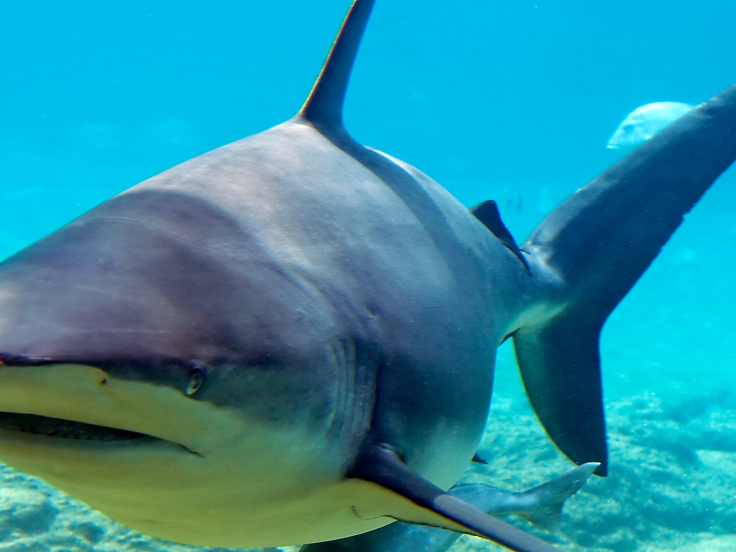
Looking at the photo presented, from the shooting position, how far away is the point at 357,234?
204cm

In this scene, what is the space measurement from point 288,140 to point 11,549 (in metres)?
3.51

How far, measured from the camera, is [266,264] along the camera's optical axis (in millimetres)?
1580

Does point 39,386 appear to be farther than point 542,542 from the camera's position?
No

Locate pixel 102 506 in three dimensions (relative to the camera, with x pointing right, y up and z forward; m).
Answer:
(-0.64, -0.55, 1.53)

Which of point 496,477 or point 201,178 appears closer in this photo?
point 201,178

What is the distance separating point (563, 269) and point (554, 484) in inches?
39.3

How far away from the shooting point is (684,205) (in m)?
3.16

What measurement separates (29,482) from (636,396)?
13.9 m

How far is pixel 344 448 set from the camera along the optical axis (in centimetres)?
164

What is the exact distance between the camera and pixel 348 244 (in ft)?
6.44

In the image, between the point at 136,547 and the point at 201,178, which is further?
the point at 136,547

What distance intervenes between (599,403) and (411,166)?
147 cm

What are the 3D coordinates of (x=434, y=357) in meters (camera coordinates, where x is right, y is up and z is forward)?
(0.21, -0.26, 2.09)

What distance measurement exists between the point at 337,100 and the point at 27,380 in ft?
6.05

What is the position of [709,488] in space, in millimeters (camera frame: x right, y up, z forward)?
(3867, -2417, 7709)

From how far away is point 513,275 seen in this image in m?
2.86

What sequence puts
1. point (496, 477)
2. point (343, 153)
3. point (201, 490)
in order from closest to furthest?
1. point (201, 490)
2. point (343, 153)
3. point (496, 477)

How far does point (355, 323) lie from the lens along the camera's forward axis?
1766mm

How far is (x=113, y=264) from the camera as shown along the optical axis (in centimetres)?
125

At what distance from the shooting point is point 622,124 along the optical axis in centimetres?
1196

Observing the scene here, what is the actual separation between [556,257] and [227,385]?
2.33 meters

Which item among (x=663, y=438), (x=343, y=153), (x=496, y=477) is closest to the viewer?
(x=343, y=153)
